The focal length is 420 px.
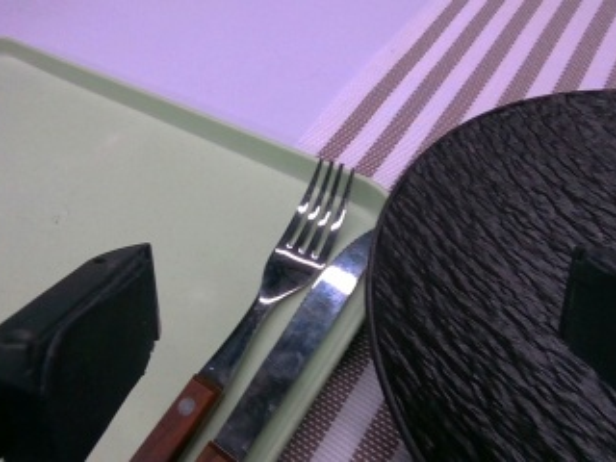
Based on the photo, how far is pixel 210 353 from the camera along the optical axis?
0.542 ft

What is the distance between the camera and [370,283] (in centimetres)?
14.7

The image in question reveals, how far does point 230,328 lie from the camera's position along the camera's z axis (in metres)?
0.17

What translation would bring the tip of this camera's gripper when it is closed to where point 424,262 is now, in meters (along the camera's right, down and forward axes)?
(0.031, 0.006, 0.044)

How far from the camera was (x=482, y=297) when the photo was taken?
15.0 centimetres

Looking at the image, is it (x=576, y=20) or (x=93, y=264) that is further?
(x=576, y=20)

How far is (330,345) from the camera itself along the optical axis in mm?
155

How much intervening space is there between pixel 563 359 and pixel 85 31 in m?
0.40

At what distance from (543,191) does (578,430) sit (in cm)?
9.4

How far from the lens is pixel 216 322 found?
17.3cm

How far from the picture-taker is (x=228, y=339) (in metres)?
0.16

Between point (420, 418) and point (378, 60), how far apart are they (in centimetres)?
21.8

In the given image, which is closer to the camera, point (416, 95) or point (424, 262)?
point (424, 262)

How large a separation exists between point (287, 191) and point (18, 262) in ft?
0.45

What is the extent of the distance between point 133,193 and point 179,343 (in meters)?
0.09

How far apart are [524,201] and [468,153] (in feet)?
0.10

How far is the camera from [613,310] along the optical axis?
2.97 inches

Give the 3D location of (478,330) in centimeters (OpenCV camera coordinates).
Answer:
(5.9, 3.4, 14.3)

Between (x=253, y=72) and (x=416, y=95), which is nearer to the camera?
(x=416, y=95)

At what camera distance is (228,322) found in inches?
6.76

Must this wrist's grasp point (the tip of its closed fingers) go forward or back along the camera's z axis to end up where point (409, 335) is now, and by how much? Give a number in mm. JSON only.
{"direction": "forward", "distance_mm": 26}

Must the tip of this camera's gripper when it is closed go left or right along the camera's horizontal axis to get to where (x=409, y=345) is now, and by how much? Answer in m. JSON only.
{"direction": "right", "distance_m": 0.021}

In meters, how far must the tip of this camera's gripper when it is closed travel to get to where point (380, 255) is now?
0.04

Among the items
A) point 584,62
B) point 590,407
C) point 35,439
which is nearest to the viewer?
point 35,439

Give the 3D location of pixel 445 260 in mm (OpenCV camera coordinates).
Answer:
(52, 11, 157)

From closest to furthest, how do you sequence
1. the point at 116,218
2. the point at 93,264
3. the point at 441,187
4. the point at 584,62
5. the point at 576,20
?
the point at 93,264 < the point at 441,187 < the point at 116,218 < the point at 584,62 < the point at 576,20

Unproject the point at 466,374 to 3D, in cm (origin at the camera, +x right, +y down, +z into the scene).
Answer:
(5.1, 4.6, 13.3)
